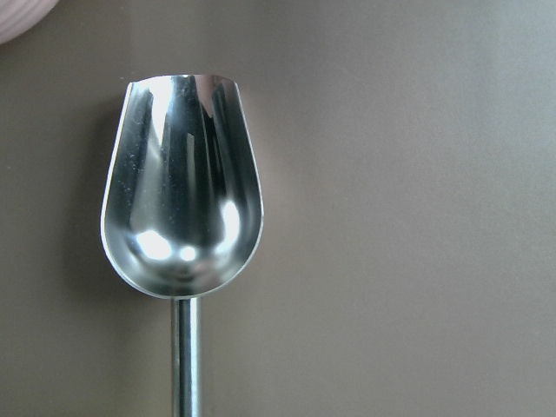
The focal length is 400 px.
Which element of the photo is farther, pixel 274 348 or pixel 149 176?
pixel 274 348

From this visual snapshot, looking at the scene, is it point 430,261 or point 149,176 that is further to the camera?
point 430,261

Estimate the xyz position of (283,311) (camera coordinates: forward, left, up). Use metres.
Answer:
(0.290, -0.003, -0.075)

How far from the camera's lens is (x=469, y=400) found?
0.298 meters

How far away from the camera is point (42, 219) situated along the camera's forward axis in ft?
0.922

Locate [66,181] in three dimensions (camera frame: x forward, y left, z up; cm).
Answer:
(28.0, 14.8, 1.8)

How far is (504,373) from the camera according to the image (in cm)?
29.6

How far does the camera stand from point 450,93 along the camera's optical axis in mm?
281

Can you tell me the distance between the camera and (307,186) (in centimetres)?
28.3

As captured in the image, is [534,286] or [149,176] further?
[534,286]

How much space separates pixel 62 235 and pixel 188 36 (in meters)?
0.163

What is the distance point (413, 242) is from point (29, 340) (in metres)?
0.284

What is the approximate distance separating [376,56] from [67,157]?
0.739 ft

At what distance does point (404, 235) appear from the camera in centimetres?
28.7

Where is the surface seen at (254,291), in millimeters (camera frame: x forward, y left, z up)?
(288, 17, -61)

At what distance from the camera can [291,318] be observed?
290 mm

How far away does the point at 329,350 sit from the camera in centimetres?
29.3

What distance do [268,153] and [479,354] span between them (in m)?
0.213

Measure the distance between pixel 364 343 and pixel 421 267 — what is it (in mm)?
69

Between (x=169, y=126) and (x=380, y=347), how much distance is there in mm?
214

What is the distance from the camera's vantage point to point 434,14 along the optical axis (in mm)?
277
